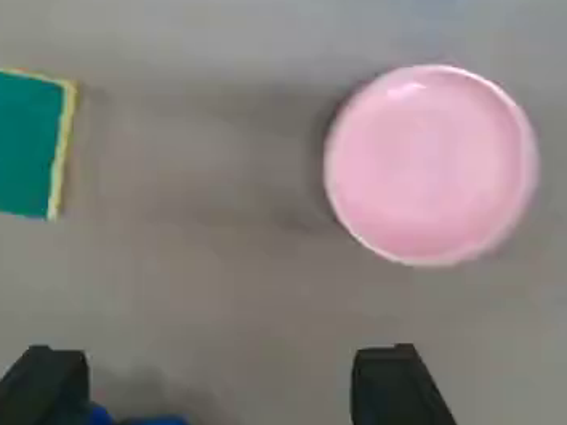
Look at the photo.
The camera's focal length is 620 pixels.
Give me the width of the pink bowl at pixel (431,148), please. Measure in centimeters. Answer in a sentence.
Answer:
The width across the pink bowl at pixel (431,148) works out to 13.7 cm.
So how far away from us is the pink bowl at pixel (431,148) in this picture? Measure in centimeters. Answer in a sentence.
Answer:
The pink bowl at pixel (431,148) is at a depth of 44.5 cm.
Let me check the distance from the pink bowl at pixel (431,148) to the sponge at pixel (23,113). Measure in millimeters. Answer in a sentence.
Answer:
A string stretched from the pink bowl at pixel (431,148) to the sponge at pixel (23,113) would measure 293 mm.
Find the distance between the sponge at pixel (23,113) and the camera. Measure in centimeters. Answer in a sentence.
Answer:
The camera is separated from the sponge at pixel (23,113) by 44.0 cm.
